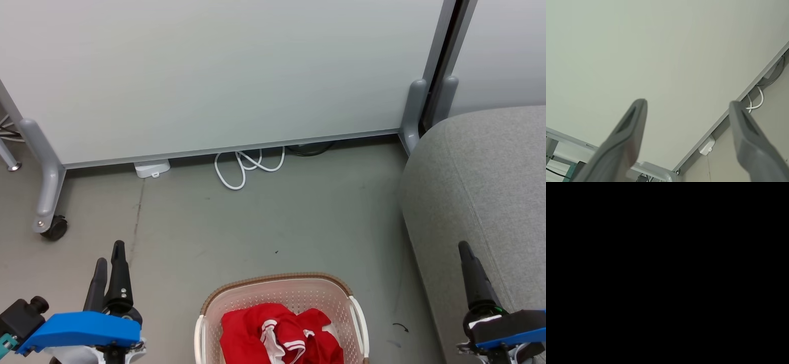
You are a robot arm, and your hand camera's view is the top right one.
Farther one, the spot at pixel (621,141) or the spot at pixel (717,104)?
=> the spot at pixel (717,104)
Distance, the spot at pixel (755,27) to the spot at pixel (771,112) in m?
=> ~0.311m
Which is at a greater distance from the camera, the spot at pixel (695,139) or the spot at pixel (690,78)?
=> the spot at pixel (695,139)
